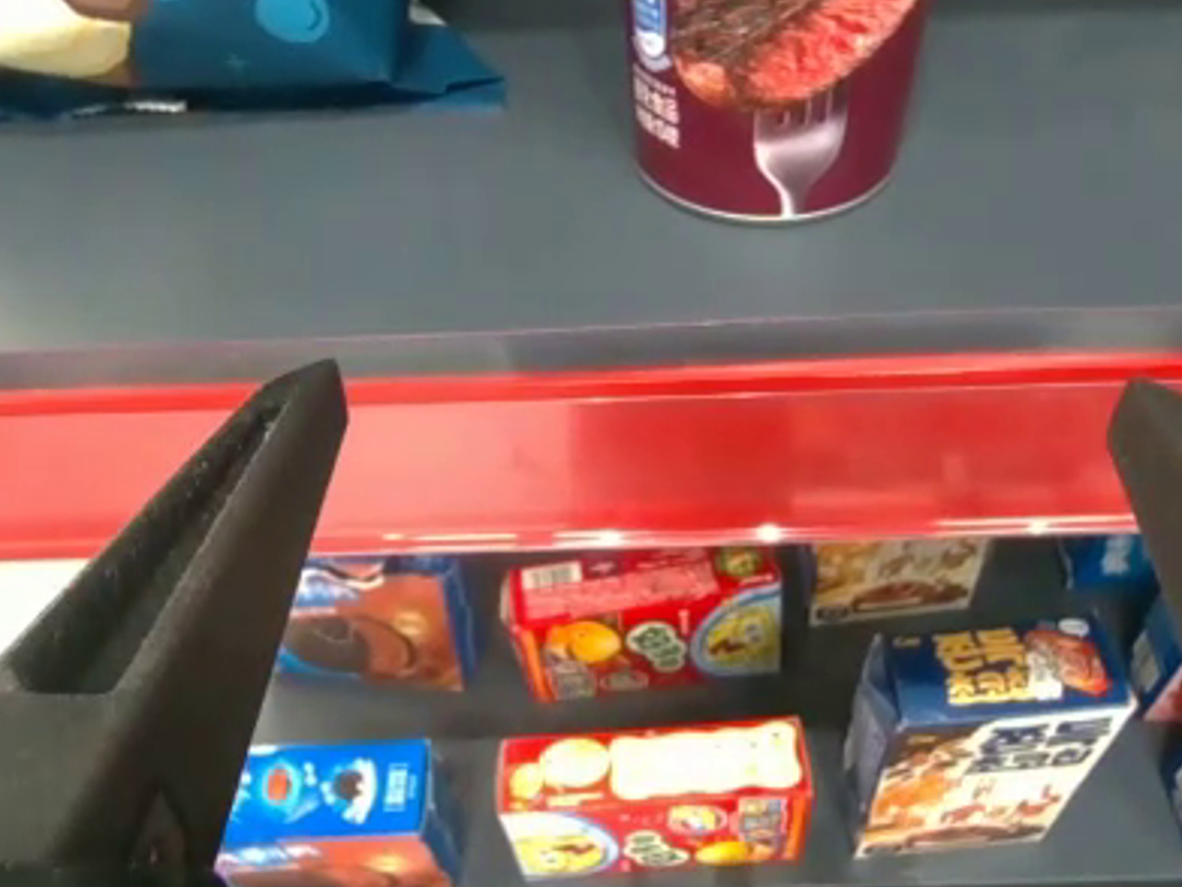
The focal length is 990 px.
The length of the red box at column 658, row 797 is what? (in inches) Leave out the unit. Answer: 5.7
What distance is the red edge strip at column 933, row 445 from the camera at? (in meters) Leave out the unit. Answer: 0.206
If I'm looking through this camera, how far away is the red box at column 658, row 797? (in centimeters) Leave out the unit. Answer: 44.9
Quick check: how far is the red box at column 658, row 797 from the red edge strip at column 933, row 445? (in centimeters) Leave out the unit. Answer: 29.4
